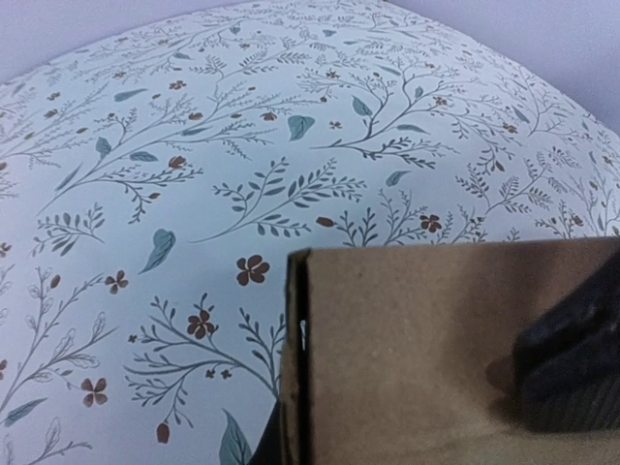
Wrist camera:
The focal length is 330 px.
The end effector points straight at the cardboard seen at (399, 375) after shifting 0.014 m right and 0.048 m up.
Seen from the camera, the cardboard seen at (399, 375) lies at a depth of 0.045 m.
